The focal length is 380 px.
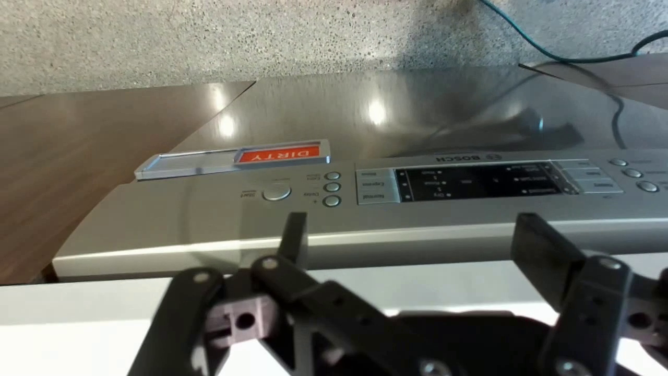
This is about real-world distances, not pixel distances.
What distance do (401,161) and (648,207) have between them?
0.164 m

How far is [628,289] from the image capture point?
103 mm

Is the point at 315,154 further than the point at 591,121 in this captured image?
No

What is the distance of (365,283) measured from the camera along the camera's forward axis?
0.226 metres

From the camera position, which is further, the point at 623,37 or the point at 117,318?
the point at 623,37

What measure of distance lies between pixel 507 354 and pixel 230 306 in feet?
0.238

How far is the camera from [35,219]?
0.329 meters

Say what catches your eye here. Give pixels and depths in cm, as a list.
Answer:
- round Start button [276, 192]: 28.4 cm
- black display [480, 180]: 27.9 cm

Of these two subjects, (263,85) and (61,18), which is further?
(61,18)

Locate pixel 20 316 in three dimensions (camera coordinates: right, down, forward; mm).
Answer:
(-166, 67, 201)

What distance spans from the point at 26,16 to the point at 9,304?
1.023m

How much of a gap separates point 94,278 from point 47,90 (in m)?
0.991

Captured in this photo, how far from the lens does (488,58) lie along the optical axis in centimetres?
95.6

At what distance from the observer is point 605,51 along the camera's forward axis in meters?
0.948

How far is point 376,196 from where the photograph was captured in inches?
10.60

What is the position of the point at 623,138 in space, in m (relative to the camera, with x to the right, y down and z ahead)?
(0.293, -0.052, 0.391)

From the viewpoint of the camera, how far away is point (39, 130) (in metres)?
0.606

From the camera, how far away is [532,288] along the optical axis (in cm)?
21.3
